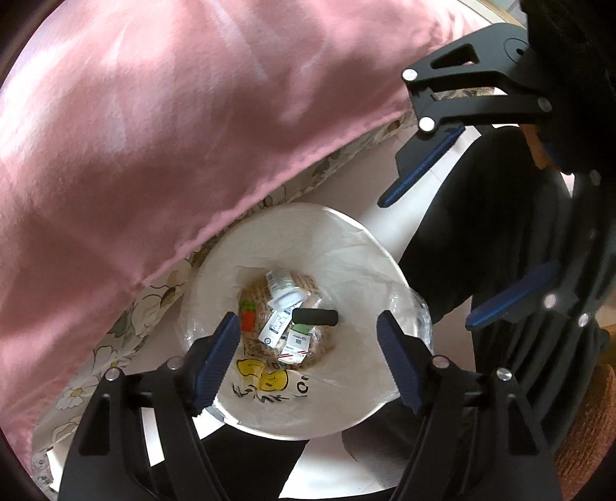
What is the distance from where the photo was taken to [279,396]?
277mm

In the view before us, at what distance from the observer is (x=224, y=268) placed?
0.795 feet

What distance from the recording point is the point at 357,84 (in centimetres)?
10.8

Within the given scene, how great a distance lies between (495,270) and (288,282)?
0.331 m

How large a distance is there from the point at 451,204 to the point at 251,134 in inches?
10.20

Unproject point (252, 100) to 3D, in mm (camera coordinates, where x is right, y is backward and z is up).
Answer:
(-22, -73, 58)

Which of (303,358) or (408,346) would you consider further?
(303,358)

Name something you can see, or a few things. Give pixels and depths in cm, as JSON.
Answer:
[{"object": "thin glossy plastic bag", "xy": [412, 308], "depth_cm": 23.1}, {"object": "sheet", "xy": [127, 320], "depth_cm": 13.2}, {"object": "black cylinder", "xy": [315, 317], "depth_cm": 43.3}, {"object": "bin", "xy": [216, 278], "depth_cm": 23.1}, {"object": "bed cover", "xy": [154, 135], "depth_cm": 5.2}]

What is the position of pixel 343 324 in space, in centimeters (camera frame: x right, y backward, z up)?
(6.0, -41.4, -12.5)

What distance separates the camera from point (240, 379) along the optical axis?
0.272 metres

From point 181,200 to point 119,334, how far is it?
0.128 m

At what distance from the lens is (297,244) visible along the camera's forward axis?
329 mm

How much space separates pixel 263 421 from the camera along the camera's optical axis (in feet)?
0.648

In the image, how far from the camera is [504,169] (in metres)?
0.168

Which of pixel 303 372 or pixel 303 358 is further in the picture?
pixel 303 358

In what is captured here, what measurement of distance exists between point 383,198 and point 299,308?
35.9 centimetres

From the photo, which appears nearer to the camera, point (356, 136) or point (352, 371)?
point (356, 136)

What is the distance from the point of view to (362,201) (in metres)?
0.611
